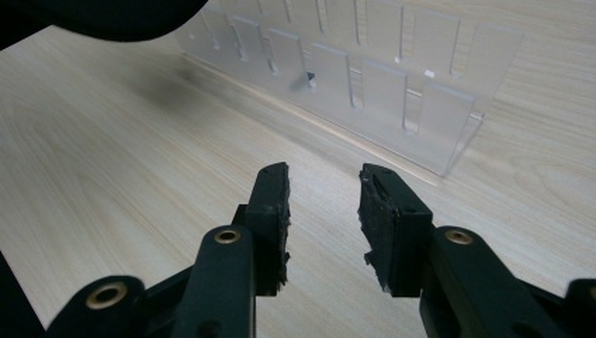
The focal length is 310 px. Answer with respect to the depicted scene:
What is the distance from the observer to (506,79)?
24.7 cm

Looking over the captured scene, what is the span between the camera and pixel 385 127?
204 millimetres

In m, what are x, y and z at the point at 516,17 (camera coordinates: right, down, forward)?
(0.213, -0.146, 0.294)

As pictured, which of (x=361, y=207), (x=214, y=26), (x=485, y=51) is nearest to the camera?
(x=361, y=207)

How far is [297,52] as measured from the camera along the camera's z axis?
0.209 m

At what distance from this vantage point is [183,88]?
0.979ft

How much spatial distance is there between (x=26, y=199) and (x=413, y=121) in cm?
29.6

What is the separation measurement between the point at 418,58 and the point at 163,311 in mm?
224

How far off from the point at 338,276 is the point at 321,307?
0.019 metres

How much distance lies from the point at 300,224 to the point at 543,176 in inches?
6.23

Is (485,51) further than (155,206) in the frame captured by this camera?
No

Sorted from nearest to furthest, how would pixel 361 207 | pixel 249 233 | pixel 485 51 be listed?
pixel 249 233 < pixel 361 207 < pixel 485 51

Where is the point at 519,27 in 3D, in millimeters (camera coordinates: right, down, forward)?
(208, -132, 284)

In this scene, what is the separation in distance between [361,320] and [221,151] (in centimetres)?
15.6

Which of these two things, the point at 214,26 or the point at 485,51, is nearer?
the point at 485,51

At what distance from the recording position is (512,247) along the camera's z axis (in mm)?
171

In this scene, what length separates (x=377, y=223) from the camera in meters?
0.086

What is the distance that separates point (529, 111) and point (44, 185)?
0.383 meters

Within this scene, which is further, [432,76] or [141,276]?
[432,76]

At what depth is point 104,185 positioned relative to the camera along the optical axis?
238 mm

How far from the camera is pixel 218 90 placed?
0.288 m

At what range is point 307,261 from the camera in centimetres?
18.1

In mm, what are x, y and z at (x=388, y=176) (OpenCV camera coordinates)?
(28, 2, 93)
